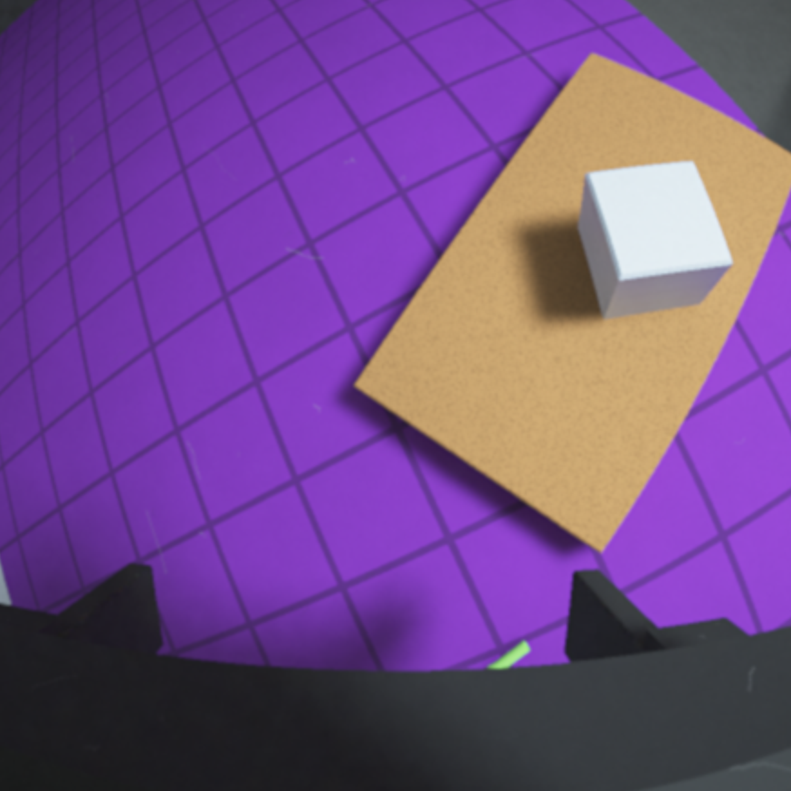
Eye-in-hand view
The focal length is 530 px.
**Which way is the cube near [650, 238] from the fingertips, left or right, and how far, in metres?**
Right: 0.092 m

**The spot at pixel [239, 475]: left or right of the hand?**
Left

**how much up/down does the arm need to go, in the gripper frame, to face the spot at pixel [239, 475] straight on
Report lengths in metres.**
Up: 0.012 m

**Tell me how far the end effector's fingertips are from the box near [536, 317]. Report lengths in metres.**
~0.134 m

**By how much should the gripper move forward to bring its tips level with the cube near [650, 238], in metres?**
~0.038 m

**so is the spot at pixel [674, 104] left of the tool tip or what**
Nope

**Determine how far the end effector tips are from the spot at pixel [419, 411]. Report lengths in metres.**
~0.100 m

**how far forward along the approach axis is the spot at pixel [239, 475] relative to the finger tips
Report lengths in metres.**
~0.125 m

